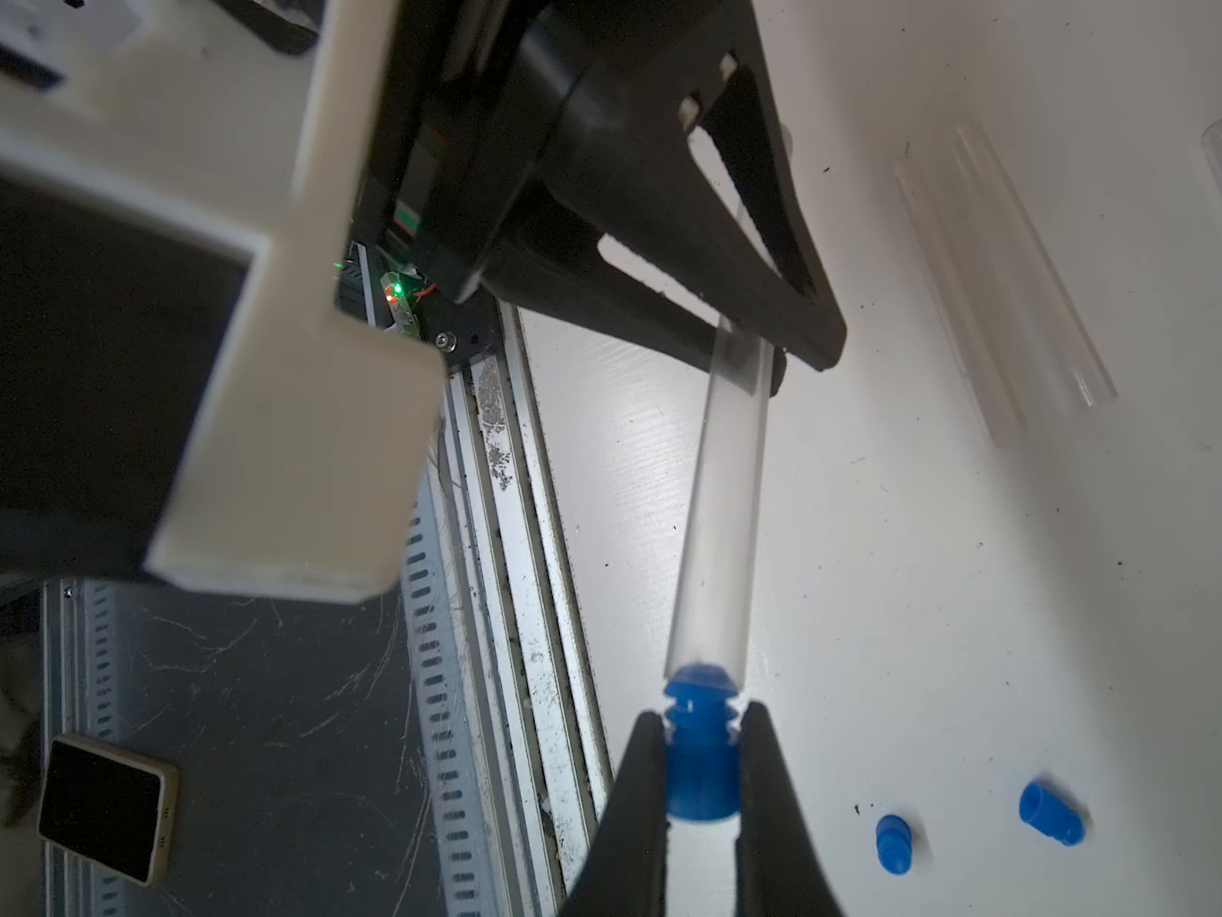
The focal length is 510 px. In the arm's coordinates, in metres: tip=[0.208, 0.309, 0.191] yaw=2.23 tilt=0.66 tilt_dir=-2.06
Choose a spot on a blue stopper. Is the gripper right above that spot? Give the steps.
Blue stopper: pixel (703, 773)
Going straight down, the gripper lands at: (690, 742)
Error right in the picture ≈ 0.006 m
Error up in the picture ≈ 0.001 m
Picture right, in the arm's axes = (cos(yaw), sin(yaw)) = (cos(2.23), sin(2.23)) = (-0.612, 0.790)
Picture up, in the arm's axes = (-sin(yaw), cos(yaw)) = (-0.790, -0.612)
Move = error right × picture right + error up × picture up = 0.006 × (-0.612, 0.790) + 0.001 × (-0.790, -0.612) = (-0.004, 0.004) m
Goal = tip + move = (0.208, 0.309) + (-0.004, 0.004) = (0.204, 0.313) m
Distance to move = √((-0.004)² + 0.004²) = 0.006 m
Lined up (within 0.02 m)? 0.006 < 0.02, so yes
